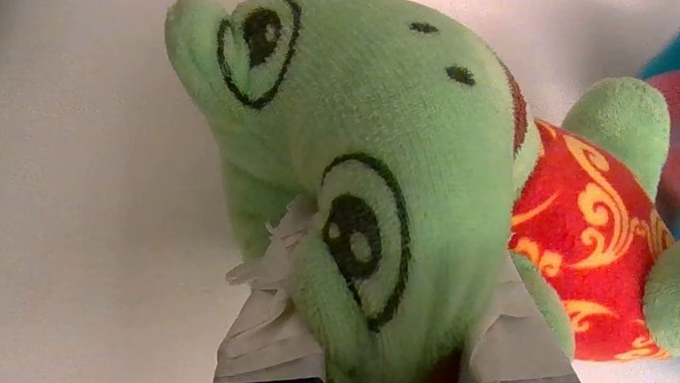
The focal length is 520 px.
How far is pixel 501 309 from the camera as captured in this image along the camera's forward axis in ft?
0.315

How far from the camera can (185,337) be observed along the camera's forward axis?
0.172m

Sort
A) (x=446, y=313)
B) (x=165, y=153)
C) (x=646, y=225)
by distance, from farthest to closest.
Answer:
(x=165, y=153), (x=646, y=225), (x=446, y=313)

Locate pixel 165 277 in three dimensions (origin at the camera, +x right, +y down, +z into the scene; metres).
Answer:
(-0.061, 0.030, 0.177)

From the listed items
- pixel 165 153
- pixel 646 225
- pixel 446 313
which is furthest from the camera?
pixel 165 153

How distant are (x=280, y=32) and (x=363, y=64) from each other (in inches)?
0.83

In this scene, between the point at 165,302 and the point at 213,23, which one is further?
the point at 165,302

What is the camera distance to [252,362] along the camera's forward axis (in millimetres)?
86

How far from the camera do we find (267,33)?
4.40 inches

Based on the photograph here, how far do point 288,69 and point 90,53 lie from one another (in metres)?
0.123

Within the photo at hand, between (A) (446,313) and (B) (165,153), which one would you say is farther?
(B) (165,153)

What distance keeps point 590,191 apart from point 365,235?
0.258 ft

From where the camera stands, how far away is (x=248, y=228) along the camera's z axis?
141 mm

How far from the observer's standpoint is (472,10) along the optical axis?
27.8 cm

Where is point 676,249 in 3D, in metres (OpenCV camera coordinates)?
(0.092, 0.016, 0.143)

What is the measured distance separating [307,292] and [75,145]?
5.04 inches

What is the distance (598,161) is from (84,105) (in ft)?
0.560

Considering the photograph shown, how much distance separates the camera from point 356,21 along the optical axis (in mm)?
107

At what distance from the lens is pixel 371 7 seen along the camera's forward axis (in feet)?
0.361

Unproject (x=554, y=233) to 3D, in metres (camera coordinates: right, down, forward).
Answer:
(0.055, 0.011, 0.134)

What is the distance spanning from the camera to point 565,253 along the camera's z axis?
13.5 centimetres

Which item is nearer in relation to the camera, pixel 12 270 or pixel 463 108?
pixel 463 108
